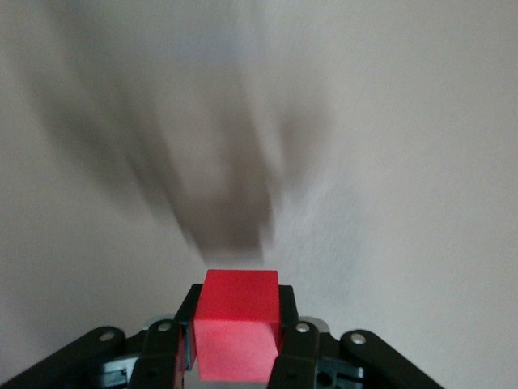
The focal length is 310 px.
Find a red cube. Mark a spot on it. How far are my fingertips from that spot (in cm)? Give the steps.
Where the fingertips would meet: pixel (241, 316), depth ≈ 16.4 cm
Red cube: pixel (238, 311), depth ≈ 12.6 cm
Forward = object depth - fingertip depth = 12.6 - 16.4 = -3.8 cm
Right of the fingertips ≈ 0.1 cm
Down from the fingertips ≈ -1.7 cm
Total distance = √(forward² + right² + down²) = √((-3.8)² + 0.1² + (-1.7)²) = 4.2 cm
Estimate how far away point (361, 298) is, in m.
0.206
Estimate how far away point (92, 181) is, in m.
0.174
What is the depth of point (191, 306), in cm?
13.7
